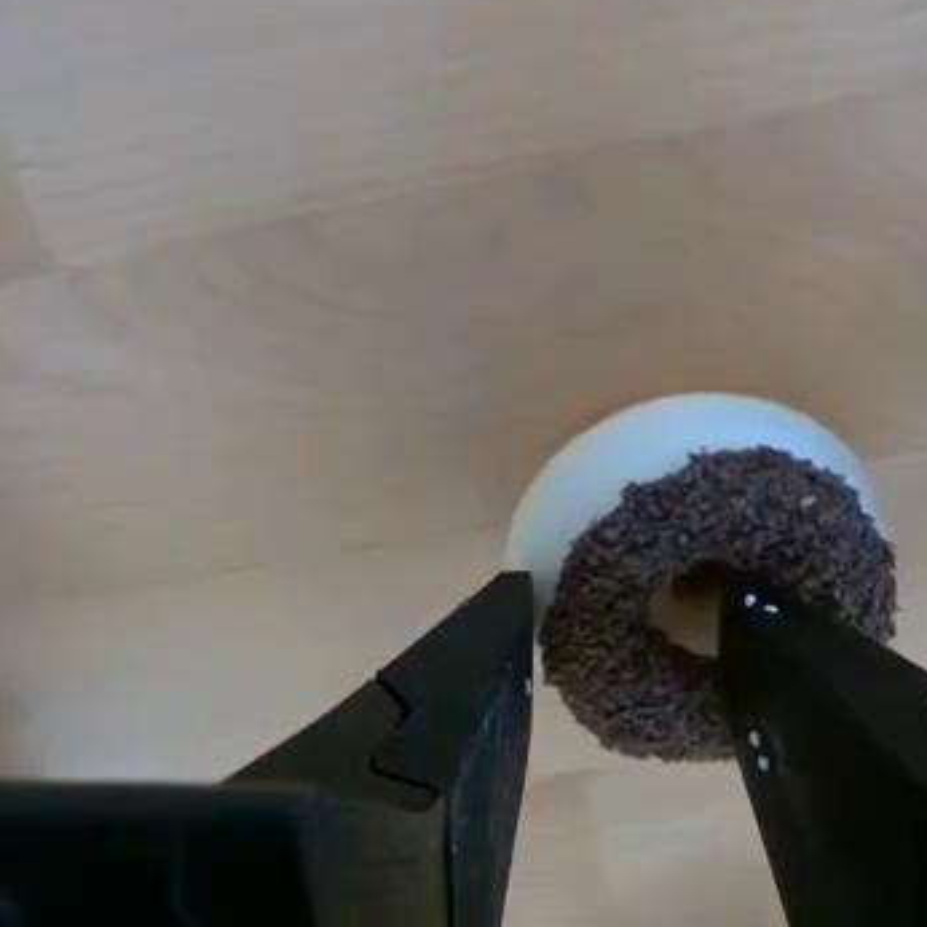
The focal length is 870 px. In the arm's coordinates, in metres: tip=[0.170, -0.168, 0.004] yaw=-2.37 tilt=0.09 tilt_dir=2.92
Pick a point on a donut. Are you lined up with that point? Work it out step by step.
Donut: at (714, 593)
Spot straight below the gripper: (600, 605)
Offset right in the image ≈ 0.013 m
Offset up in the image ≈ 0.004 m
Image right, in the arm's axes = (cos(yaw), sin(yaw)) = (cos(-2.37), sin(-2.37)) = (-0.717, -0.697)
Image up, in the arm's axes = (-sin(yaw), cos(yaw)) = (0.697, -0.717)
Move = offset right * image right + offset up * image up = 0.013 * (-0.717, -0.697) + 0.004 * (0.697, -0.717) = (-0.007, -0.012) m
Goal = tip + move = (0.170, -0.168) + (-0.007, -0.012) = (0.163, -0.180) m
Length of the move = sqrt((-0.007)^2 + (-0.012)^2) = 0.014 m
Lined up (within 0.02 m)? 0.014 < 0.02, so yes
